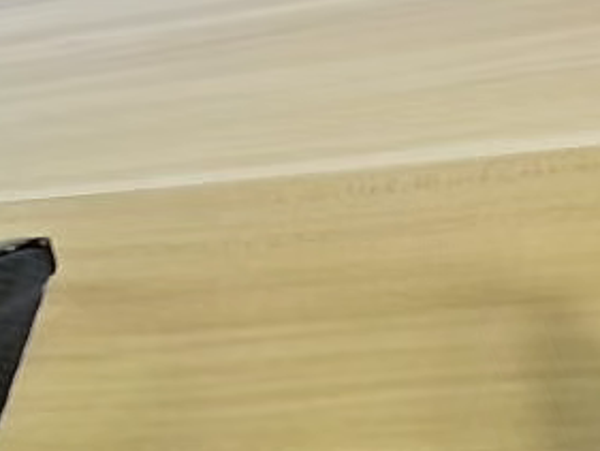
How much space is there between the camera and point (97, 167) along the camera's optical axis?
0.653ft

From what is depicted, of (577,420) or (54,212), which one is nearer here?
(577,420)

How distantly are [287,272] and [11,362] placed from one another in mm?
63

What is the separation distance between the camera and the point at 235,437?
118mm

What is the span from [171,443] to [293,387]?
0.023 meters

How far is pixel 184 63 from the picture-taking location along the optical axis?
9.50 inches

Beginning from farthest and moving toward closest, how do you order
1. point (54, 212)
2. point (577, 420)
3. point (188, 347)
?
point (54, 212)
point (188, 347)
point (577, 420)

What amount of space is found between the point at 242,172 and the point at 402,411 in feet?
0.282

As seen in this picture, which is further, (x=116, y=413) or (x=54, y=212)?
(x=54, y=212)

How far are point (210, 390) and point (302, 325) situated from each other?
21 millimetres

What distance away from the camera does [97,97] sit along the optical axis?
23.8 centimetres

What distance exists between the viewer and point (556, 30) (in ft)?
0.633

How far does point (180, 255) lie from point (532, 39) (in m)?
0.125

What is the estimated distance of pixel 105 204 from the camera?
18.2cm

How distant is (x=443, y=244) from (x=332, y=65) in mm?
96

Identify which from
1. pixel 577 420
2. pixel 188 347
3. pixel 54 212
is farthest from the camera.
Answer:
pixel 54 212

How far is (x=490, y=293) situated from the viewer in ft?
0.414

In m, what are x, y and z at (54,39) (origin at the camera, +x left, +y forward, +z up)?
(0.109, 0.293, 0.084)

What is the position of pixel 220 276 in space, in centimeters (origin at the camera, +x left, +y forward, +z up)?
(1.8, 14.9, -1.1)

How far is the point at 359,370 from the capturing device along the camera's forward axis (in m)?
0.122

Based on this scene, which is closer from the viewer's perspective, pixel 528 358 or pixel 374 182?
pixel 528 358

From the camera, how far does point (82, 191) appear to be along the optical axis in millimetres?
190

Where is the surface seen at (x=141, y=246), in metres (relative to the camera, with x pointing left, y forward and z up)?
(0.039, 0.164, -0.005)
